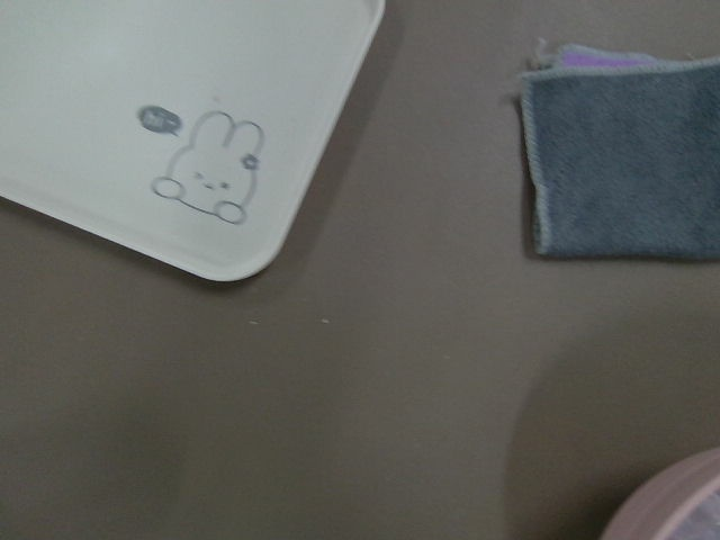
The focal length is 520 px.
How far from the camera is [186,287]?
12.22 inches

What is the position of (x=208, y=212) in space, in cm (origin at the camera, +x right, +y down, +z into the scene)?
(-9.2, -3.4, 31.5)

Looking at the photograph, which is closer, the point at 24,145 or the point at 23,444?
the point at 23,444

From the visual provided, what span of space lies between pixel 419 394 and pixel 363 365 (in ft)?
0.118

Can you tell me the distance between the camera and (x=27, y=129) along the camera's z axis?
0.323 meters

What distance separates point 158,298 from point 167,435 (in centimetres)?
8.0

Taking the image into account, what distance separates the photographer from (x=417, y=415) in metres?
0.300

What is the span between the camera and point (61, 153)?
1.051 ft

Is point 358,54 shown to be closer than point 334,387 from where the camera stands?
No

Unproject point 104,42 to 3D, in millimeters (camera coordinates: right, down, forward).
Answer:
(-164, -144, 331)

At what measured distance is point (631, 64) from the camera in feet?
1.046

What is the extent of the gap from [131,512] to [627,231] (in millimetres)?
326

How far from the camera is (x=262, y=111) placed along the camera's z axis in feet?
1.062

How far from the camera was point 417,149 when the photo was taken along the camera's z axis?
0.322 metres

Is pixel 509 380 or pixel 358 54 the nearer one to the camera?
pixel 509 380

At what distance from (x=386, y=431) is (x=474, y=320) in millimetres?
82

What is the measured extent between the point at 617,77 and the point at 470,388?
0.685ft

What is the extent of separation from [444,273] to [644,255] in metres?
0.120

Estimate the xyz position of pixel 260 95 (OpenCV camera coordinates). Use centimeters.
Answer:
(-6.3, -10.8, 32.5)

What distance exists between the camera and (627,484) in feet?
0.965

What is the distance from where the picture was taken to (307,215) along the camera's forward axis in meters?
0.316
